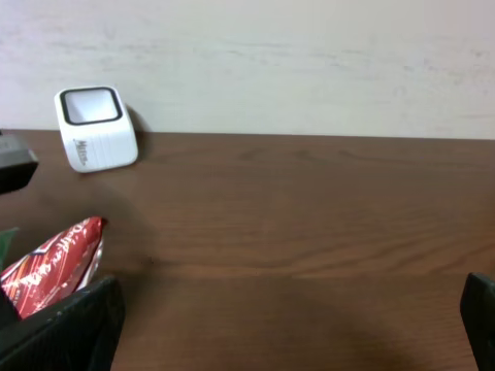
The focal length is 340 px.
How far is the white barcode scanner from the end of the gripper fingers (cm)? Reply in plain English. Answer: My estimate: 43.7 centimeters.
